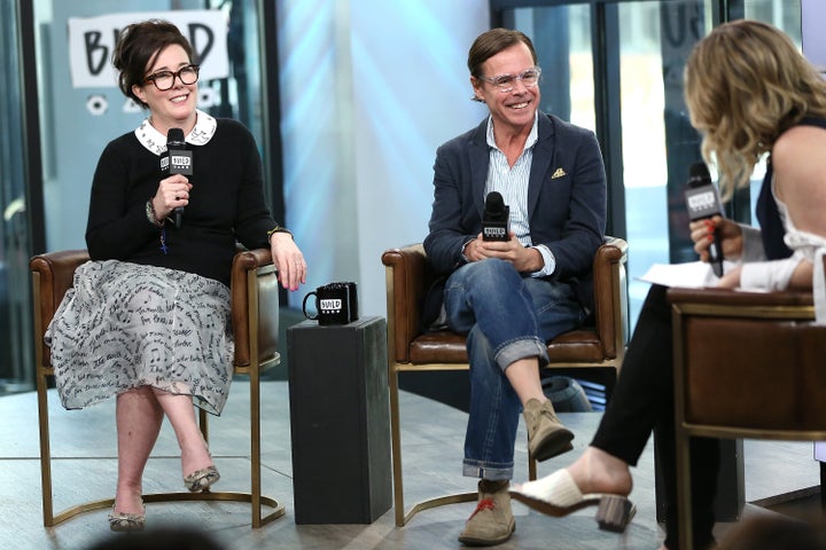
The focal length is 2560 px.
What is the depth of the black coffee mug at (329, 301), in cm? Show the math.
Endpoints: (301, 306), (358, 306)
Actual span ~ 15.7 cm
Apparent span = 358 - 301 = 57 px
Depth = focal length * actual span / apparent span = 2560 * 15.7 / 57 = 705.1 cm
